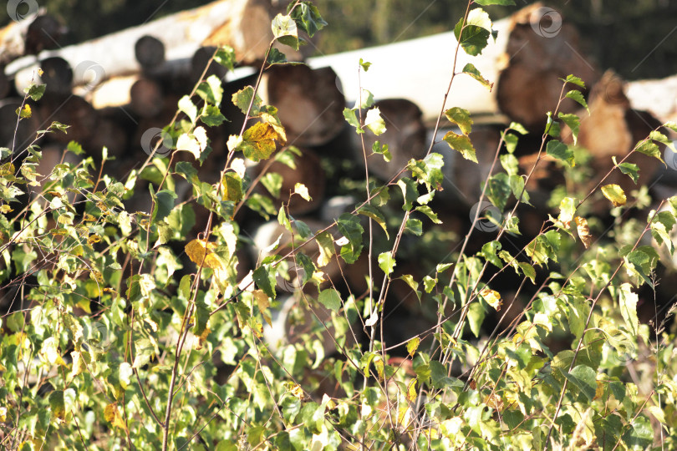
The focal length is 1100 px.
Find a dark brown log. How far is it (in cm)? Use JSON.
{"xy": [614, 134], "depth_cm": 295.9}
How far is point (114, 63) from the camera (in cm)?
257.5
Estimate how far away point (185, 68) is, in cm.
242.7
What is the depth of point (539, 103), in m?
2.824
